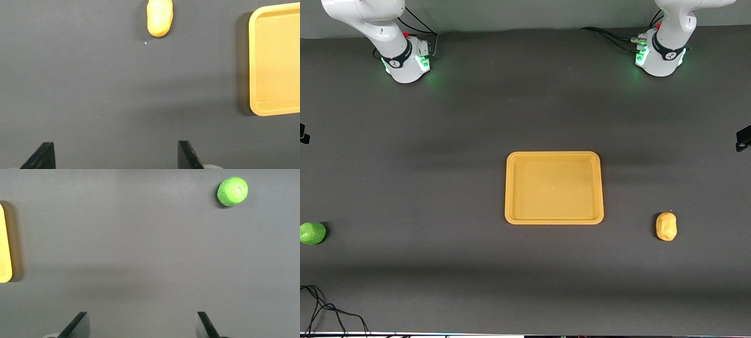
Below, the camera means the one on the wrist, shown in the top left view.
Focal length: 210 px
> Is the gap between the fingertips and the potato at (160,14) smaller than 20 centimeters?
no
